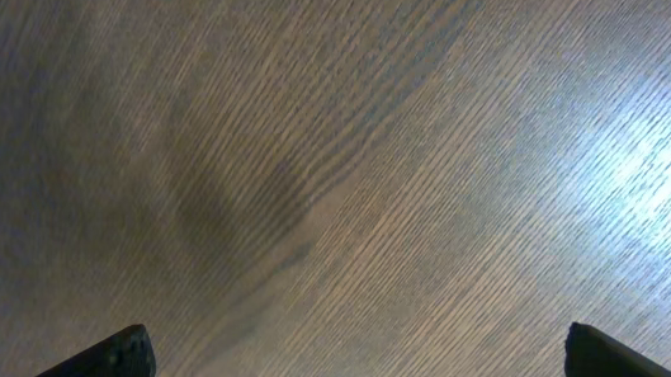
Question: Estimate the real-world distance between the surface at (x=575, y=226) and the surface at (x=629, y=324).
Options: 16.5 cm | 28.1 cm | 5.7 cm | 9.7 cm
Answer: 5.7 cm

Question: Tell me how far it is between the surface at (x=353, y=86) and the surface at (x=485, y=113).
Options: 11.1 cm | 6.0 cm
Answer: 6.0 cm

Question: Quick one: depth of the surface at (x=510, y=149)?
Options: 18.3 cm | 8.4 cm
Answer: 18.3 cm

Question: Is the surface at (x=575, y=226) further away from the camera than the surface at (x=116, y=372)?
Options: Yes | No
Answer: Yes

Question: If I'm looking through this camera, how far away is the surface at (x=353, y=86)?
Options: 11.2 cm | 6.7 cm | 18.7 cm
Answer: 18.7 cm

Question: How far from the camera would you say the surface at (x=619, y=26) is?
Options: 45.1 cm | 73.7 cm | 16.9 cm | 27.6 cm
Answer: 16.9 cm

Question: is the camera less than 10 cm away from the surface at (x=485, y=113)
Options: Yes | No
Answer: No

